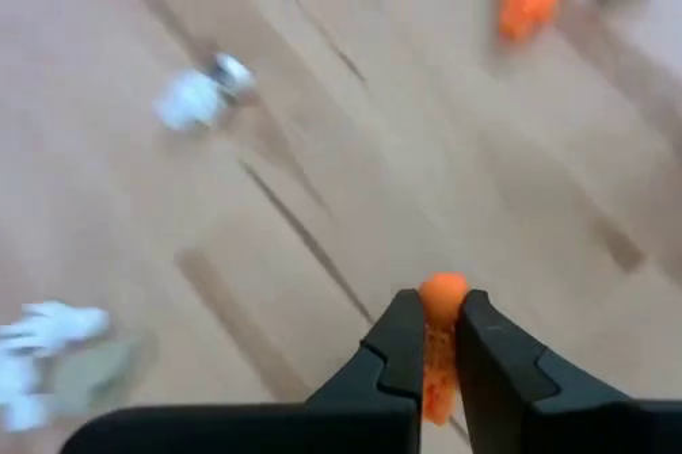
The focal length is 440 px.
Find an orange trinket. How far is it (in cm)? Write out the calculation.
Pixel: (441, 343)
Opposite edges: (444, 273), (444, 423)
Apparent size = 423 − 273 = 150 px
Real size ≈ 3.6 cm
Depth = focal length × real size / apparent size = 440 × 3.6 / 150 = 10.6 cm
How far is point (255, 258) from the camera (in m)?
0.163
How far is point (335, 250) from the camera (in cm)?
16.0
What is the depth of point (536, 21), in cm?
15.2
